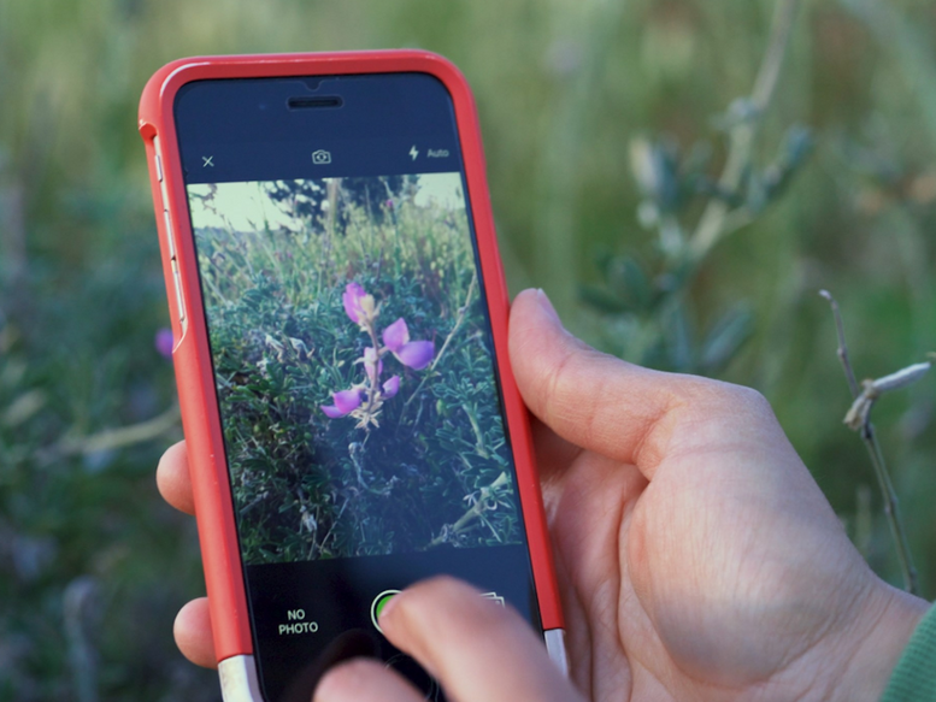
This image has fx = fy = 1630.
How far from the camera would you say the dried plant stem at (876, 458) is in cm? -> 34.7 centimetres or so.
How wide does the red phone case at (199, 349) measure in cm? -> I'd say 7.8 centimetres.
Checking: how far is the dried plant stem at (876, 458) from the red phone case at (199, 349) in cm? -> 15.0 centimetres
